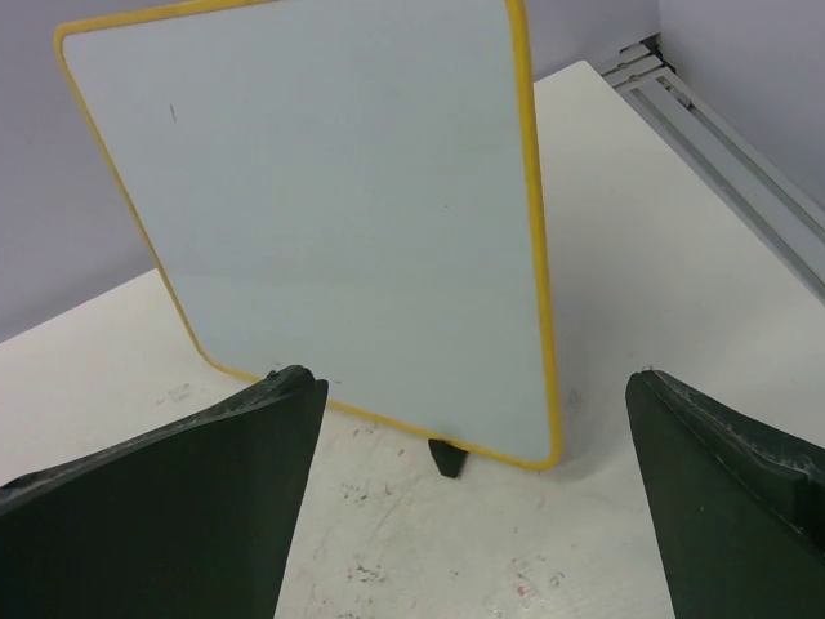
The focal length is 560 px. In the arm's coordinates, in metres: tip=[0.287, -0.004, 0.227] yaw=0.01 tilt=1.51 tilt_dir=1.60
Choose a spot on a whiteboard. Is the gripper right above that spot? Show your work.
Whiteboard: pixel (312, 125)
Where the gripper would land: (601, 561)
Gap right in the picture ≈ -0.097 m
Gap up in the picture ≈ 0.177 m
Picture right, in the arm's axes = (cos(yaw), sin(yaw)) = (cos(0.01), sin(0.01)) = (1.000, 0.010)
Picture up, in the arm's axes = (-sin(yaw), cos(yaw)) = (-0.010, 1.000)
Move = gap right × picture right + gap up × picture up = -0.097 × (1.000, 0.010) + 0.177 × (-0.010, 1.000) = (-0.099, 0.176) m
Goal = tip + move = (0.287, -0.004) + (-0.099, 0.176) = (0.188, 0.172) m
Distance to move = √((-0.099)² + 0.176²) = 0.202 m
Lined up (within 0.02 m)? 0.202 ≥ 0.02, so no
